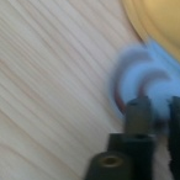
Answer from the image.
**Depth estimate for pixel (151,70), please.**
11.4 centimeters

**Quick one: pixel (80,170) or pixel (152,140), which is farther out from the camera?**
pixel (80,170)

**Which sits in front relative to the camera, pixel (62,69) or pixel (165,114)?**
pixel (165,114)

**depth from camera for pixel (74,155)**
11.7 centimeters

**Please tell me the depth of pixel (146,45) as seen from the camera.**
13.0 centimeters

